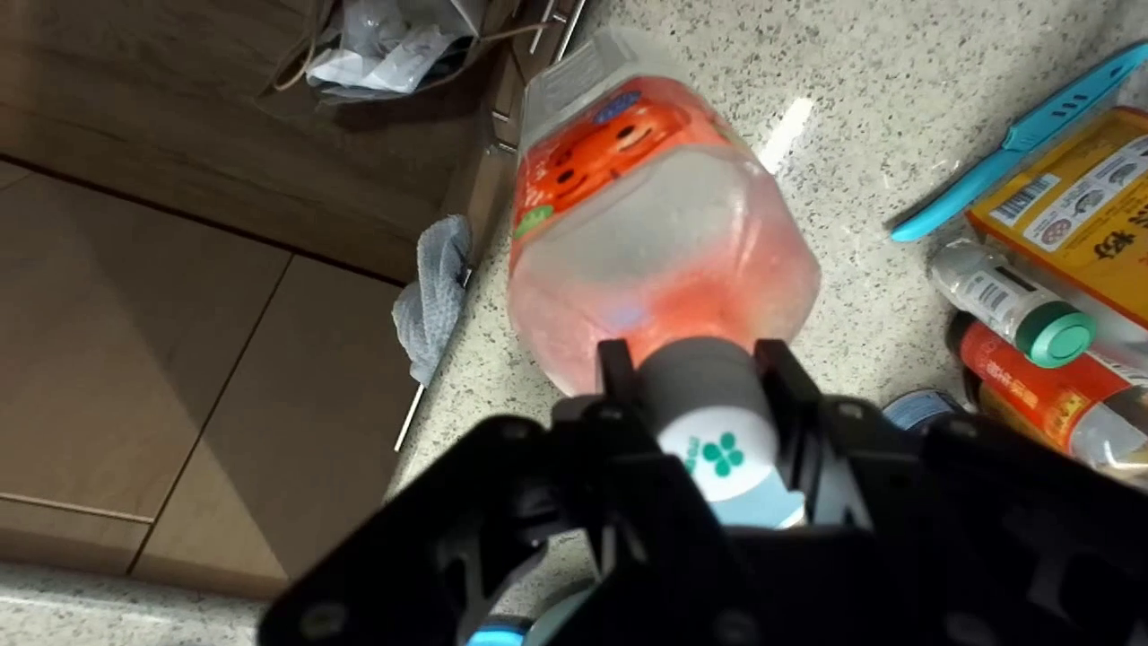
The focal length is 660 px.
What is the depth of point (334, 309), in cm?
111.7
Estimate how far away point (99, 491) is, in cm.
66.3
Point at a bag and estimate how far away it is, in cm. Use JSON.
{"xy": [386, 45], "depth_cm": 73.0}
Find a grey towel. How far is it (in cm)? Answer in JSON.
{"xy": [435, 296], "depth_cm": 55.2}
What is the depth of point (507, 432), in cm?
11.8
